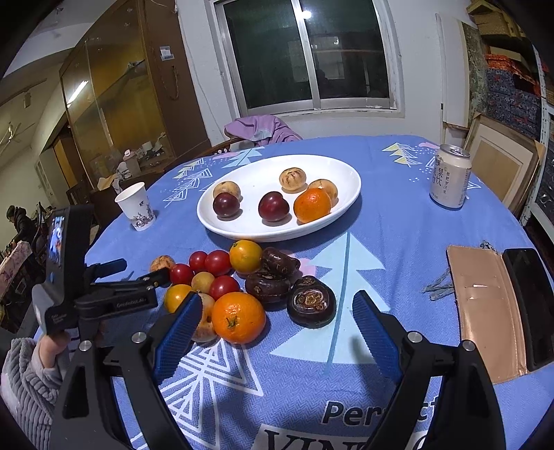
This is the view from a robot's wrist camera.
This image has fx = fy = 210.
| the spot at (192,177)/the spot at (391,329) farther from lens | spot at (192,177) |
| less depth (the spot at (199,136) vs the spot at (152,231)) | spot at (152,231) |
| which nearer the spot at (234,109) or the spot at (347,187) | spot at (347,187) |
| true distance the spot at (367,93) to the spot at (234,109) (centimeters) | 93.3 |
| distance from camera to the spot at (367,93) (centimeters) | 110.1 |
